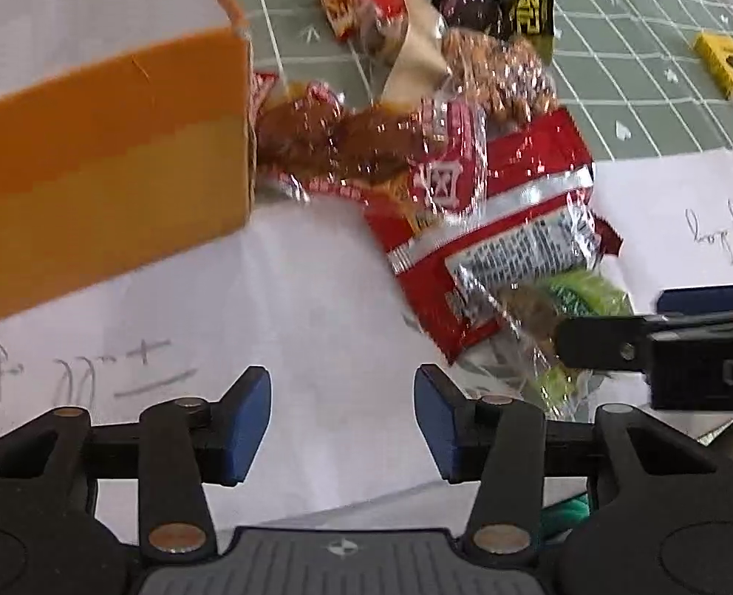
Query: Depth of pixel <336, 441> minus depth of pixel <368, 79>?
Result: Close to -8.8 centimeters.
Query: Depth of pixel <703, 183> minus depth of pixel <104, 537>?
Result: Close to 26.8 centimeters.
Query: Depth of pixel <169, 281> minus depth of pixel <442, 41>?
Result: Close to -4.9 centimeters.
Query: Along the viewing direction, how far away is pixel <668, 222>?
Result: Roughly 30.3 centimeters.
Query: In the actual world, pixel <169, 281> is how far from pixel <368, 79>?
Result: Just about 16.7 centimeters.
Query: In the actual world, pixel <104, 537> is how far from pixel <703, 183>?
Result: It comes to 39.3 centimeters.
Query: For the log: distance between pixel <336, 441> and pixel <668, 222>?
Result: My estimate is 23.9 centimeters.
